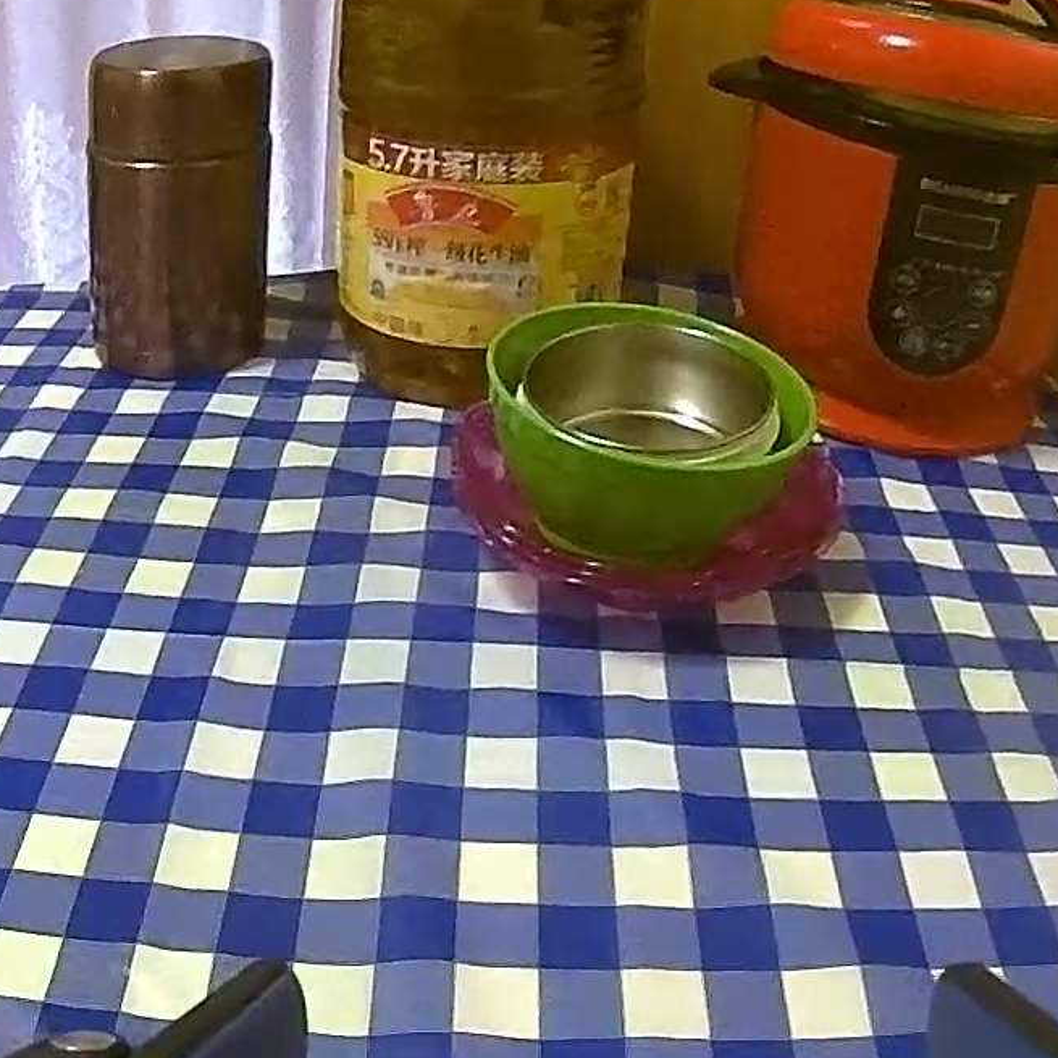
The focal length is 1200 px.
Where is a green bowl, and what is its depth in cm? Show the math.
Location: (600, 499)
Endpoints: (498, 434), (814, 434)
Size in the image = 814 - 498 = 316 px
Physical size ~ 14.1 cm
Distance from the camera = focal length * physical size / size in the image = 1200 * 14.1 / 316 = 53.5 cm
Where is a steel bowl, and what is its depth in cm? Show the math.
Location: (663, 391)
Endpoints: (531, 361), (779, 416)
Size in the image = sqrt((779 - 531)**2 + (416 - 361)**2) = 254 px
Physical size ~ 11.7 cm
Distance from the camera = focal length * physical size / size in the image = 1200 * 11.7 / 254 = 55.3 cm
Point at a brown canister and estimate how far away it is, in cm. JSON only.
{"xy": [178, 107], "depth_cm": 58.3}
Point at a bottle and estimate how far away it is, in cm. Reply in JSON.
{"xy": [491, 70], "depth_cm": 54.5}
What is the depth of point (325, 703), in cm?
48.1
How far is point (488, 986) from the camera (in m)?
0.385
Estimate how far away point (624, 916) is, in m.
0.414
